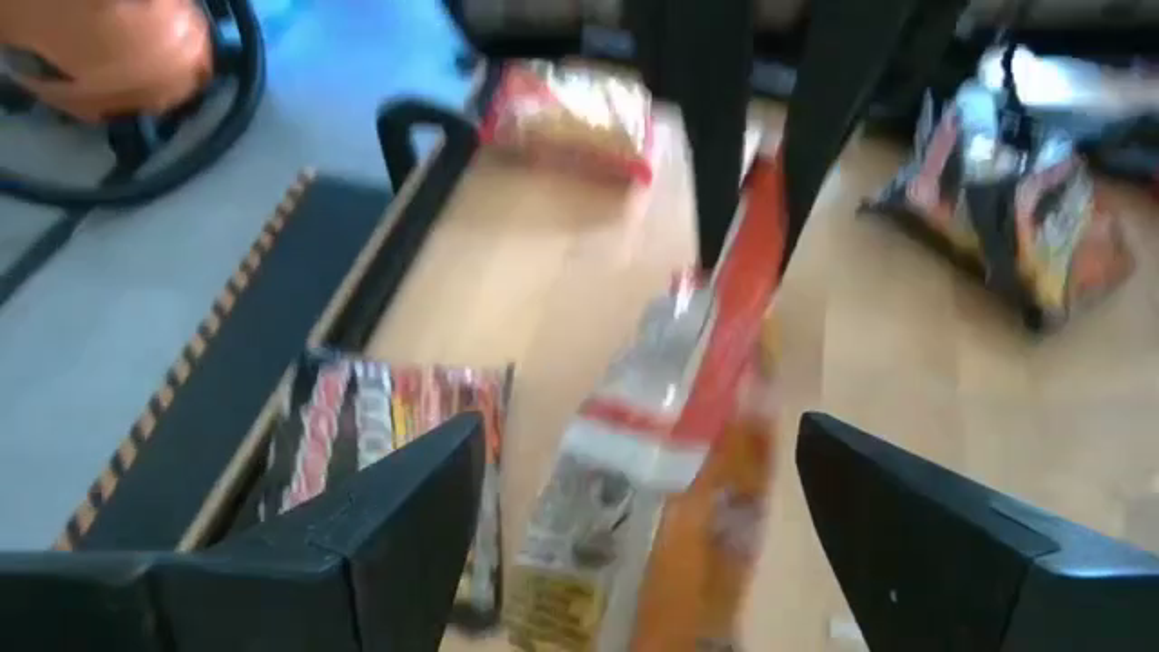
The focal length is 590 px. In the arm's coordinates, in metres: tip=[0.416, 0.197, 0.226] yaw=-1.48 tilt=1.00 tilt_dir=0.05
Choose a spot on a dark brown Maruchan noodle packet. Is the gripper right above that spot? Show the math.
Dark brown Maruchan noodle packet: at (1000, 201)
Where the gripper would land: (577, 646)
Error right in the picture ≈ 0.278 m
Error up in the picture ≈ 0.256 m
Picture right, in the arm's axes = (cos(yaw), sin(yaw)) = (cos(-1.48), sin(-1.48)) = (0.091, -0.996)
Picture up, in the arm's axes = (-sin(yaw), cos(yaw)) = (0.996, 0.091)
Move = error right × picture right + error up × picture up = 0.278 × (0.091, -0.996) + 0.256 × (0.996, 0.091) = (0.280, -0.254) m
Goal = tip + move = (0.416, 0.197) + (0.280, -0.254) = (0.696, -0.057) m
Length of the move = √(0.280² + (-0.254)²) = 0.378 m
Lined up (within 0.02 m)? 0.378 ≥ 0.02, so no
